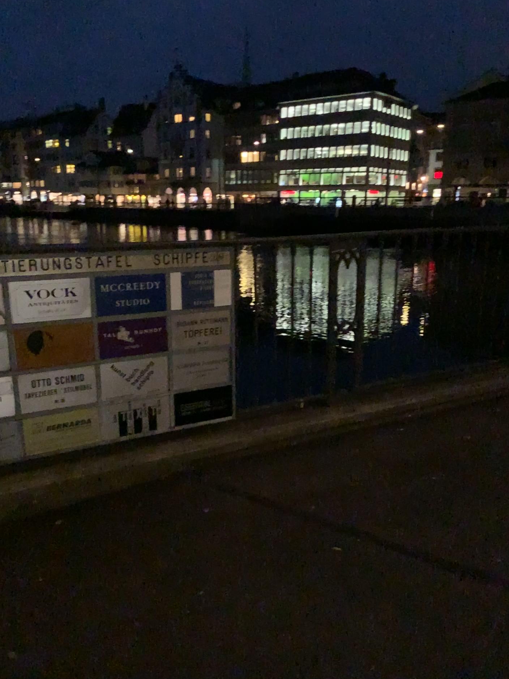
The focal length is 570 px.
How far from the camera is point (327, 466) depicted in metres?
2.90

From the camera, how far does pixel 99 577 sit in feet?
6.91

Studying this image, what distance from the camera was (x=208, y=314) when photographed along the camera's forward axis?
2866 millimetres

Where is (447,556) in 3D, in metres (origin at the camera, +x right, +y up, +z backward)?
(0.72, -0.81, -2.16)

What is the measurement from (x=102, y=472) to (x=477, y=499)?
67.4 inches

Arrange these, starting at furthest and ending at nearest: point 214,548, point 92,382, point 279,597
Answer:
1. point 92,382
2. point 214,548
3. point 279,597

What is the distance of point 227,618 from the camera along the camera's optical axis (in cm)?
188

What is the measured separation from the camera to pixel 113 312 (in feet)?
8.66

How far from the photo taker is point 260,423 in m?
3.20

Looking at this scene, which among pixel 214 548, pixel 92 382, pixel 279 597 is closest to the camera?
pixel 279 597

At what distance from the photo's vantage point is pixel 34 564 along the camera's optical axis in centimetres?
220

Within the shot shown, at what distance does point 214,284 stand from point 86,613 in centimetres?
154

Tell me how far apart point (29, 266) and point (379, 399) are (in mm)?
2179

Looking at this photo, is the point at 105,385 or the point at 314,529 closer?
the point at 314,529

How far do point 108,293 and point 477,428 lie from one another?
87.0 inches

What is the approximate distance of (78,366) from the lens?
2617mm

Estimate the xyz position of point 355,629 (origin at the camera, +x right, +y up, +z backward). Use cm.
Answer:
(32, -91, -182)

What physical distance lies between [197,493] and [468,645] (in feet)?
4.28

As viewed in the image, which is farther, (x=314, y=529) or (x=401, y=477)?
(x=401, y=477)

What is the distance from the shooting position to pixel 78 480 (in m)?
2.64

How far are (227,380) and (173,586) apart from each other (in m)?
1.17

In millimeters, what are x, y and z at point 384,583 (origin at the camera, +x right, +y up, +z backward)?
(456, -854, -2020)
